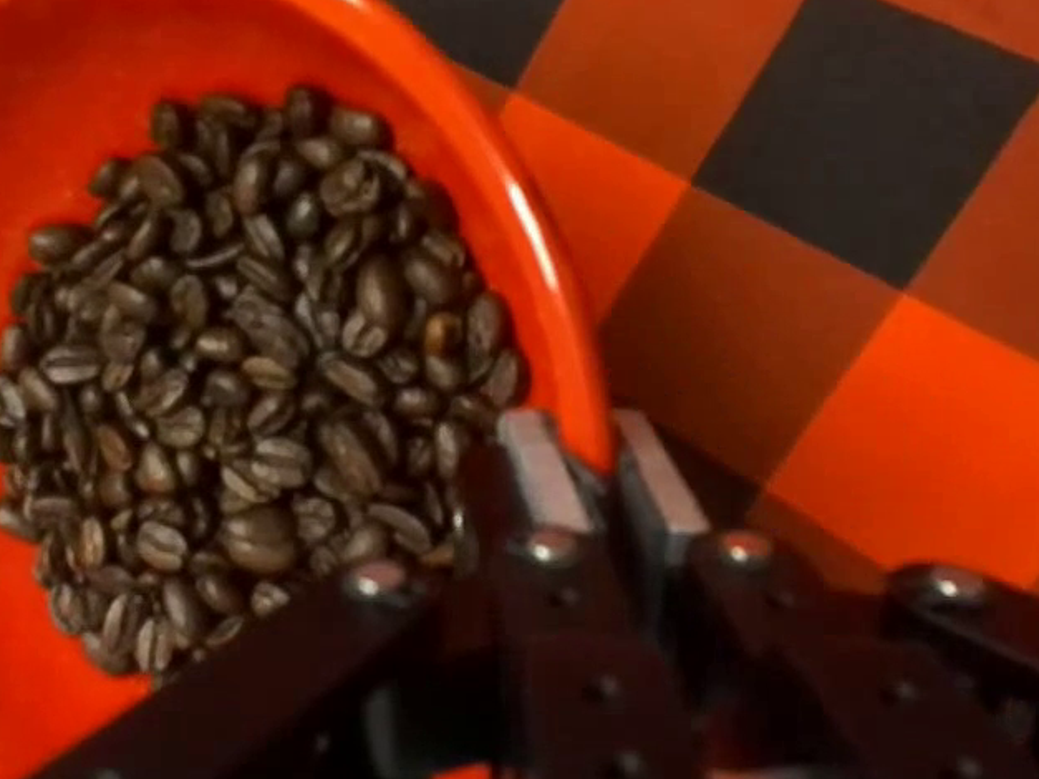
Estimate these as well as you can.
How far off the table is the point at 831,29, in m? About 0.000 m.
